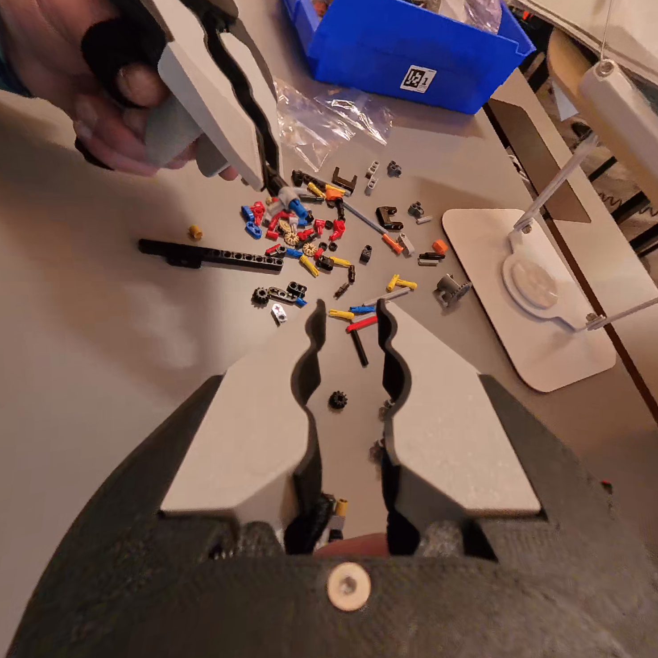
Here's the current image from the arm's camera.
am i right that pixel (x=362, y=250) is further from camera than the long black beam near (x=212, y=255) Yes.
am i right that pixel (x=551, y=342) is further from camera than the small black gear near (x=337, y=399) Yes.
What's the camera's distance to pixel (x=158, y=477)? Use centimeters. About 6.9 centimeters.
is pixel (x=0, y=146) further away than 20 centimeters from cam Yes.
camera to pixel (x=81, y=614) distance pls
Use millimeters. About 51 millimeters.
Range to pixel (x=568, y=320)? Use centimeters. About 38.3 centimeters.
